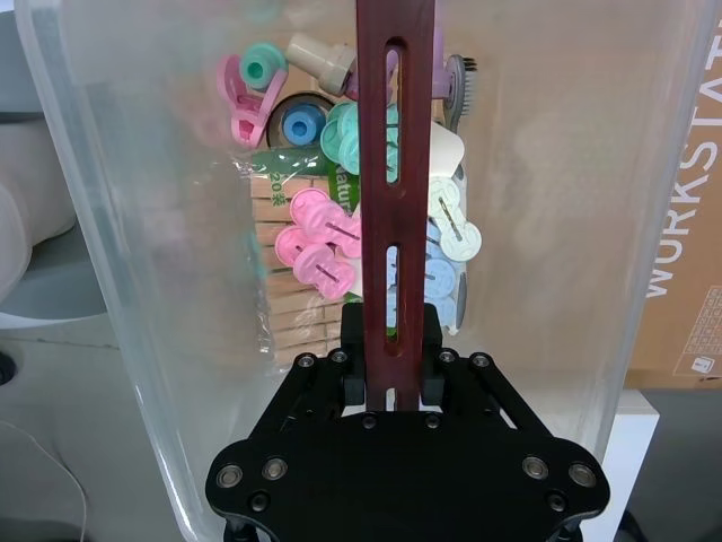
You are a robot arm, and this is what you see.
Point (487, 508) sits 0.101 metres from the camera.
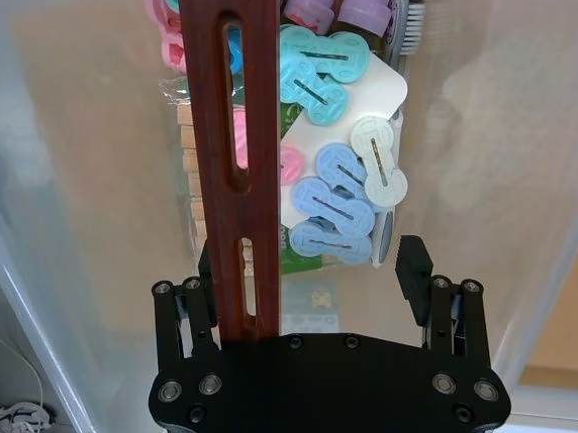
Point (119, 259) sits 0.352 metres from the camera.
